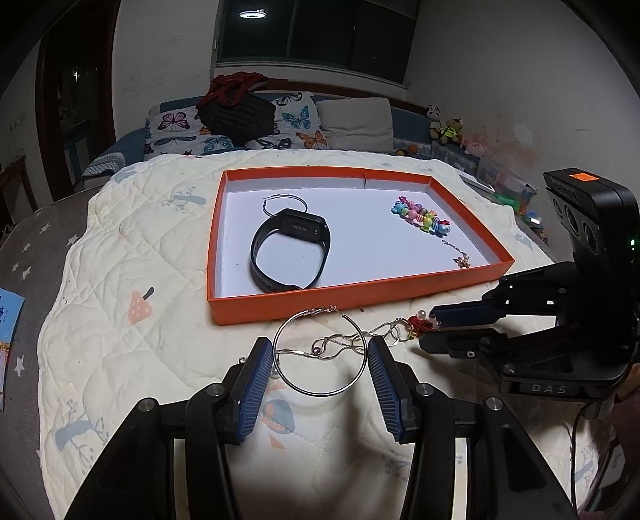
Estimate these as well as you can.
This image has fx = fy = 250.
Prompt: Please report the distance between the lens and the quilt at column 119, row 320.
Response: approximately 0.158 meters

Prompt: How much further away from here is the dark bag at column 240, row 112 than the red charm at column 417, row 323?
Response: approximately 1.104 meters

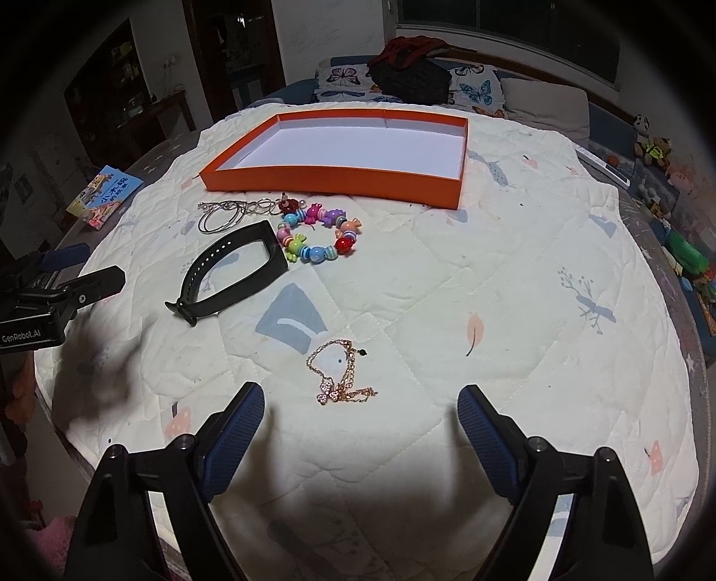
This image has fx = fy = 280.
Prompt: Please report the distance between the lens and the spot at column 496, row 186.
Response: approximately 0.210 meters

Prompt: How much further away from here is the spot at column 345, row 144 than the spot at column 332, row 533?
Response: approximately 0.182 meters

